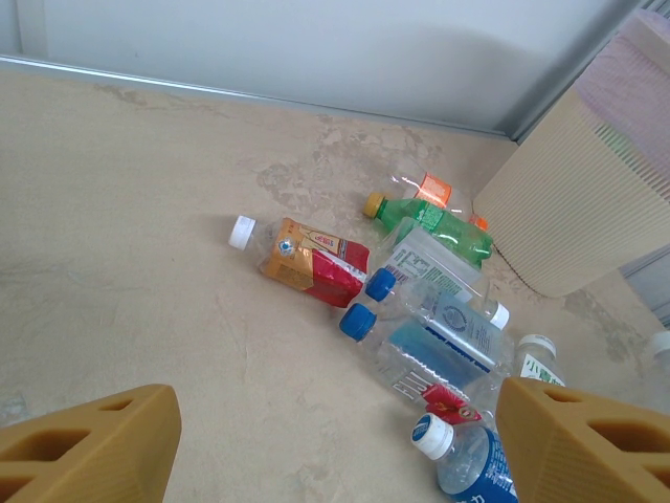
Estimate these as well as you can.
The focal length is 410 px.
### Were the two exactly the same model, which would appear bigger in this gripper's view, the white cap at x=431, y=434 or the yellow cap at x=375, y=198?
the white cap

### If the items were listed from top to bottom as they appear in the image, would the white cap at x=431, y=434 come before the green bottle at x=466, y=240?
no

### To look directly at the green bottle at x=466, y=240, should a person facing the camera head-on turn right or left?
left

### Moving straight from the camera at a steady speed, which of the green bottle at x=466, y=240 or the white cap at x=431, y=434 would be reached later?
the green bottle

